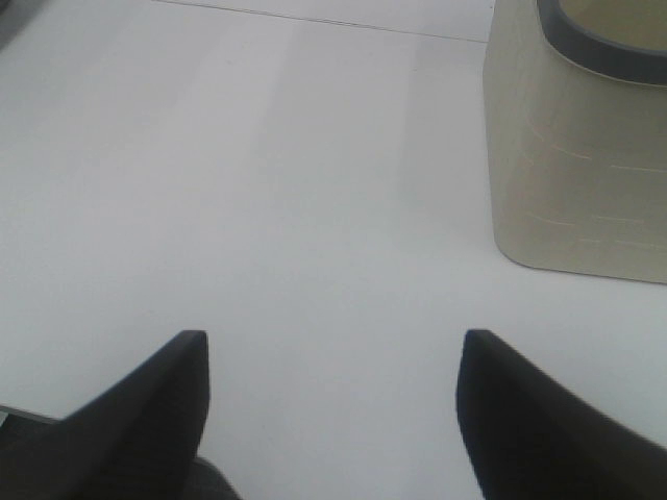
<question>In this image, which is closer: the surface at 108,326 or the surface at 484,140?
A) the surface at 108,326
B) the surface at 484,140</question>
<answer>A)</answer>
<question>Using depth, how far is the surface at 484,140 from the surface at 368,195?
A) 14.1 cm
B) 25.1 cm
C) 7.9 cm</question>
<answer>A)</answer>
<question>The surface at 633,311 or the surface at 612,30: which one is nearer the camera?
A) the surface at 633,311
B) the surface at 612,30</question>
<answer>A)</answer>
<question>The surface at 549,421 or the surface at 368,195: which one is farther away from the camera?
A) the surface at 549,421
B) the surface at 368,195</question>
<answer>B)</answer>
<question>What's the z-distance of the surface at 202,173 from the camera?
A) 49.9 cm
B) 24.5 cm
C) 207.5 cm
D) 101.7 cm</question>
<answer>A)</answer>
